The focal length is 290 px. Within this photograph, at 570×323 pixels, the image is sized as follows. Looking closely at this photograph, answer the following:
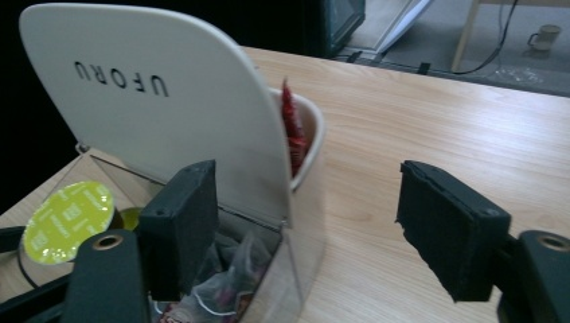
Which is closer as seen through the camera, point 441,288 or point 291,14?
point 441,288

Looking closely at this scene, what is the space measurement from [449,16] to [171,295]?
2.376 metres

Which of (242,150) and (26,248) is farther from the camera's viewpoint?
(26,248)

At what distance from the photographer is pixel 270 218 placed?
0.459ft

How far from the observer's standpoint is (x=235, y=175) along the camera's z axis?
13.4 cm

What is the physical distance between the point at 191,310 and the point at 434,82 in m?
0.396

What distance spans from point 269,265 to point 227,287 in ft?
0.094

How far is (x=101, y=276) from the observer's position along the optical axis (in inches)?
2.13

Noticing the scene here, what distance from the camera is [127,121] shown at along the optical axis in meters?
0.156

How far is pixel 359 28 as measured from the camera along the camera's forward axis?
1.961 meters

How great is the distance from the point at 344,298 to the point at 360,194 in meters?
0.101

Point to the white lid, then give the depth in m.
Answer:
(161,101), 0.128 m

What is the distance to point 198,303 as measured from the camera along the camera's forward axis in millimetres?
142

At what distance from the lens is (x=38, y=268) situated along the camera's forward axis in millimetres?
292

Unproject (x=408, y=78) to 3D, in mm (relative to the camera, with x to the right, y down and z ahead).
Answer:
(173, -115, 407)

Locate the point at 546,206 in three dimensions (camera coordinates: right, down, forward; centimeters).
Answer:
(22.8, 4.0, 25.3)

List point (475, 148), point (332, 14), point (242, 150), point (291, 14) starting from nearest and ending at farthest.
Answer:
point (242, 150) < point (475, 148) < point (291, 14) < point (332, 14)

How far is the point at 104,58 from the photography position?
0.130 metres
